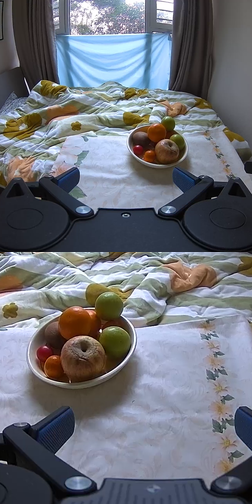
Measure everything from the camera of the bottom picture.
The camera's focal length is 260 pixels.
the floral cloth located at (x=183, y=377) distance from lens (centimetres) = 41.3
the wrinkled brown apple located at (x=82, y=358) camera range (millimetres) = 361
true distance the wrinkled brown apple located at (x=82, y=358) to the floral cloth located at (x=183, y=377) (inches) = 6.4
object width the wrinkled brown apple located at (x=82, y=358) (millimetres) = 69
